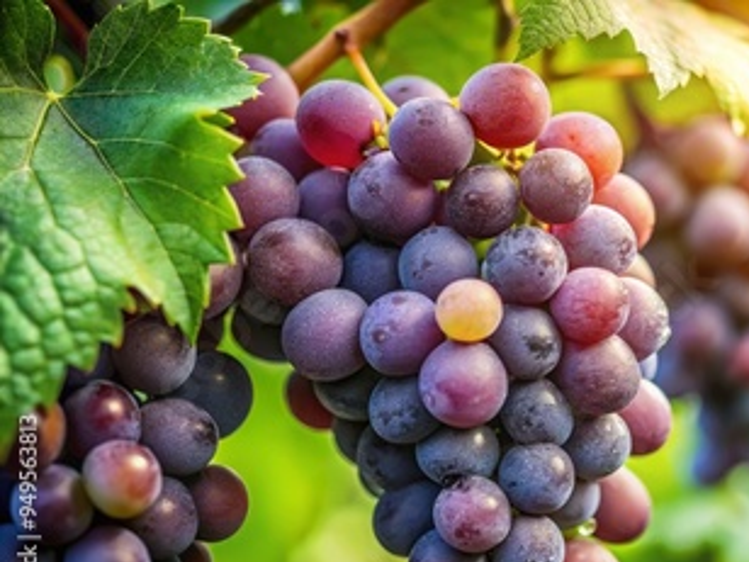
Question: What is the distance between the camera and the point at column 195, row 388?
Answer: 41.6 cm or so.

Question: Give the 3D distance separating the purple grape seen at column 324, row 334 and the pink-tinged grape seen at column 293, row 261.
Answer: 1.7 cm or so.

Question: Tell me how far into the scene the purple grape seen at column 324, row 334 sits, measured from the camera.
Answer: Somewhere near 40.8 cm.

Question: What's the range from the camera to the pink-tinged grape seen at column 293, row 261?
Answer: Estimated at 41.1 cm.

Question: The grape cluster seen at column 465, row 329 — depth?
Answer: Around 39.9 cm.

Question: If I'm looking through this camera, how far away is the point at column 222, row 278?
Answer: Somewhere near 41.0 cm.

